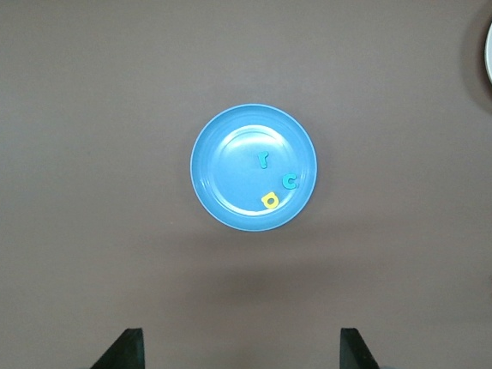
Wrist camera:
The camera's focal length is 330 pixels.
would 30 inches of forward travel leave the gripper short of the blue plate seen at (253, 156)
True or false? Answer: false
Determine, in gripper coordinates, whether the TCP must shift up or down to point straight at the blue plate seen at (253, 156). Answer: up
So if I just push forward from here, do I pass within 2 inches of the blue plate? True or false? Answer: false
